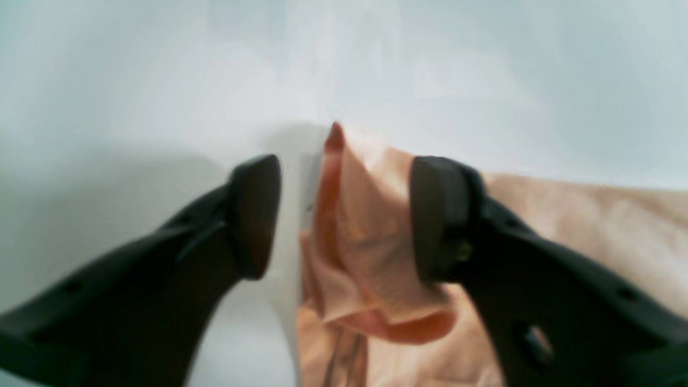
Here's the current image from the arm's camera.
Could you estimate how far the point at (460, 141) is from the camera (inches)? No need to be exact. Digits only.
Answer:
6
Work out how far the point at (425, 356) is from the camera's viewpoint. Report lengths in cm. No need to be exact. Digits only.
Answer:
14
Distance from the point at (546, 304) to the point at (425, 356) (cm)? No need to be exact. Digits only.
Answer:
10
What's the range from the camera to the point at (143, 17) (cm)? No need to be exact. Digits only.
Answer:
16
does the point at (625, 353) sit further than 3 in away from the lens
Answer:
Nope.
